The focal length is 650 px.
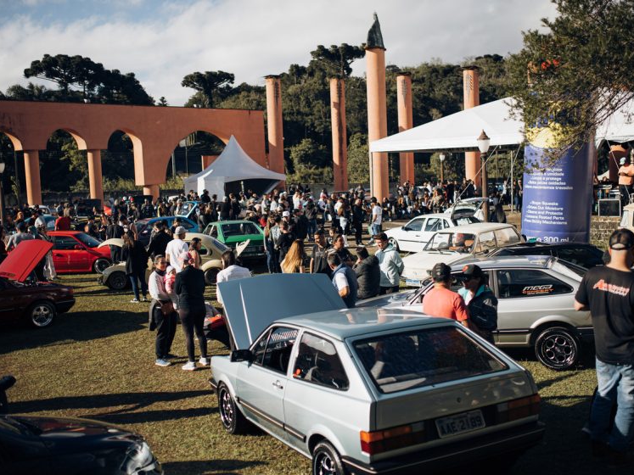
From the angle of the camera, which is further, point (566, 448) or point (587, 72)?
point (587, 72)

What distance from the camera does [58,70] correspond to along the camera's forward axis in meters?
72.8

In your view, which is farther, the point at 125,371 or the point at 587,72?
the point at 587,72

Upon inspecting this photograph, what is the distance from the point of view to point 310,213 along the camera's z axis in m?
24.3

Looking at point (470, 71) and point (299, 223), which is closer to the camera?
point (299, 223)

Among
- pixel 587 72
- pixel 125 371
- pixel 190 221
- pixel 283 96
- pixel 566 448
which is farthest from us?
pixel 283 96

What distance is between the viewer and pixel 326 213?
2761cm

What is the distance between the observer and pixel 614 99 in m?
13.7

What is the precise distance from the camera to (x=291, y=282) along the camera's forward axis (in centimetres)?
852

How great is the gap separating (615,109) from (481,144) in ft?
12.2

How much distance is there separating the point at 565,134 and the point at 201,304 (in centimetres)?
878

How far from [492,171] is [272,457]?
146 ft

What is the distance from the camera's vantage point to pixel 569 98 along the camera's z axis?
43.4 feet

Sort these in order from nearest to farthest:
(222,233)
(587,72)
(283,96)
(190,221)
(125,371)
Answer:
(125,371), (587,72), (222,233), (190,221), (283,96)

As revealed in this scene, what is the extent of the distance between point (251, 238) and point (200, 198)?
11.0m

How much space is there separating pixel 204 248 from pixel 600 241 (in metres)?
11.4

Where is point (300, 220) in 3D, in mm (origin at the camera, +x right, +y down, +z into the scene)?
(-505, -519, 19235)

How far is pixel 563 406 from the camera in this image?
273 inches

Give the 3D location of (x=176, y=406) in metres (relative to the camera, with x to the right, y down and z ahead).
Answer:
(-1.70, 2.05, 7.84)

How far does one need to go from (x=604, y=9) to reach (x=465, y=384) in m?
11.2

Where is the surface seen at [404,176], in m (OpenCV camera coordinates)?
(5.45, -3.79, 40.27)

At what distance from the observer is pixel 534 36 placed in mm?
13413

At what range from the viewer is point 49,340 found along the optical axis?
11861 mm
